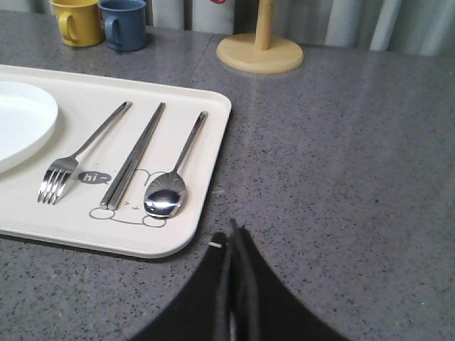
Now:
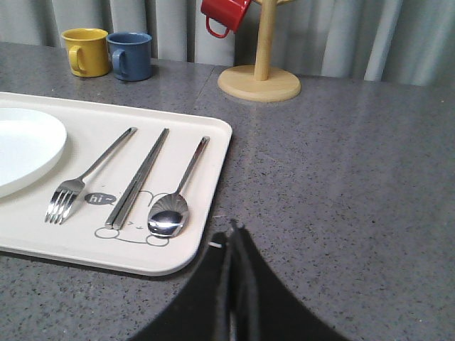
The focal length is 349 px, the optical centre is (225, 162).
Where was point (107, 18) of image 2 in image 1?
out of view
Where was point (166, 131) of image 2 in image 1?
[163, 105]
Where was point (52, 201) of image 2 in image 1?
[44, 180]
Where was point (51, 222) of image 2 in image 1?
[44, 201]
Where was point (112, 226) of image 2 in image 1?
[107, 207]
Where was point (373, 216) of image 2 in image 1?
[376, 195]
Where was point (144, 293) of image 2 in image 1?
[141, 275]
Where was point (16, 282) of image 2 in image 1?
[9, 265]
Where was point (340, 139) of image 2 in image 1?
[344, 114]
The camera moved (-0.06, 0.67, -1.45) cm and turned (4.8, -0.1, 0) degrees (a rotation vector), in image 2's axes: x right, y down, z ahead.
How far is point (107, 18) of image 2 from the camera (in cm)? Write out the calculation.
Same point in image 1: out of view, so can't triangulate
Depth ~ 73.6 cm
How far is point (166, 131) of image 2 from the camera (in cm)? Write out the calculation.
Same point in image 1: (163, 105)
Lens distortion: small
With the camera's turn undone = (163, 105) rotated by (-4.8, 0.1, 0) degrees = (164, 135)
Parallax in y = 135 - 131 = 4 px, too small to triangulate
Depth ~ 47.1 cm
